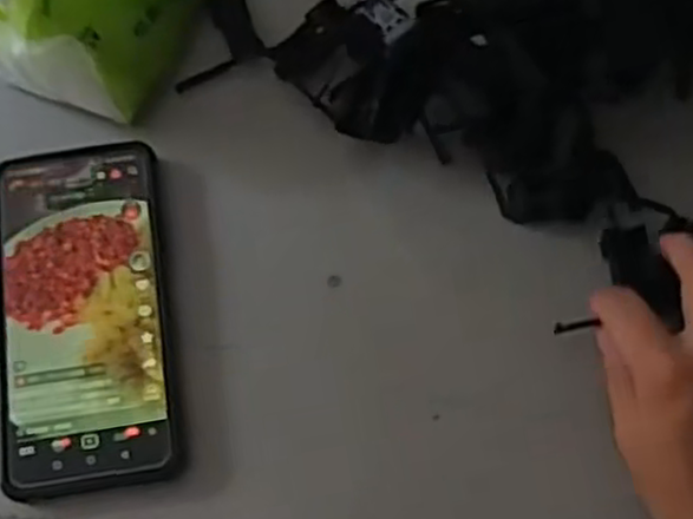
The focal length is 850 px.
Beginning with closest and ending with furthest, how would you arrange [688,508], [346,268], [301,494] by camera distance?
[688,508]
[301,494]
[346,268]

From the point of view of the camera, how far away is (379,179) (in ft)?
1.448

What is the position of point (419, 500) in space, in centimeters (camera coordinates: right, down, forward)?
(3.3, 11.1, 38.2)

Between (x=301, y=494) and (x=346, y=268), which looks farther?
(x=346, y=268)

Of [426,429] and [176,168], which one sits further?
[176,168]

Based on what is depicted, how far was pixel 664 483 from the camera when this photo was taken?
1.146ft

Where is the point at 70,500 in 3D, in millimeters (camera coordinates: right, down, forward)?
(-124, 109, 378)

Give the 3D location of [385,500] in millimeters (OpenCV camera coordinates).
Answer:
(18, 111, 383)

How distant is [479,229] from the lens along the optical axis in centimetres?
43.2

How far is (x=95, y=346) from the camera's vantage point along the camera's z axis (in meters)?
0.396

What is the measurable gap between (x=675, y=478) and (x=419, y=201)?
0.181m

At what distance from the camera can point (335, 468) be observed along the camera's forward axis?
387 mm

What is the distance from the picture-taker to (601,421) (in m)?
0.382

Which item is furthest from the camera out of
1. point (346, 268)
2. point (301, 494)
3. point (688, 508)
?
point (346, 268)

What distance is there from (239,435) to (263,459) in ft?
0.053

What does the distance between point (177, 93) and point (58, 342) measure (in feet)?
0.491

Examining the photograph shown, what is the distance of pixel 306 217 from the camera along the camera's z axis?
0.432m

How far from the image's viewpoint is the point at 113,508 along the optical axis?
0.380 metres

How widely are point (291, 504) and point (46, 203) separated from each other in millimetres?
189

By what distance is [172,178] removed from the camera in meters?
0.432

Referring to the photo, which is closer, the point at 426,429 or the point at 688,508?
the point at 688,508

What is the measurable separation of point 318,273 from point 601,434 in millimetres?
154

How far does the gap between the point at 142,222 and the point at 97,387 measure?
84mm
